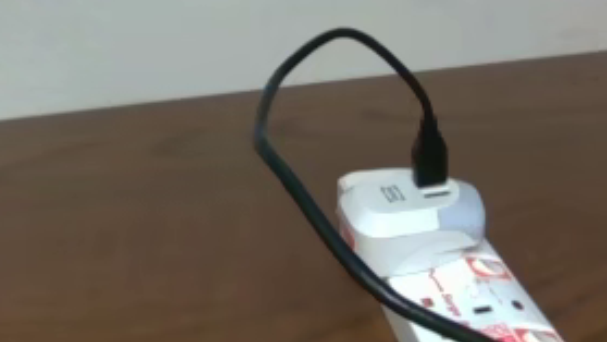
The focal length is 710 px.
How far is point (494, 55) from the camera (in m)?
0.619
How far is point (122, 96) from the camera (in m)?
0.598
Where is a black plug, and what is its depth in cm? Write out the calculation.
Pixel: (431, 151)
Opposite edges: (429, 116), (429, 186)
Apparent size = 186 - 116 = 70 px
True size ≈ 3.4 cm
Distance = focal length · true size / apparent size = 710 · 3.4 / 70 = 34.5 cm
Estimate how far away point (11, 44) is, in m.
0.564
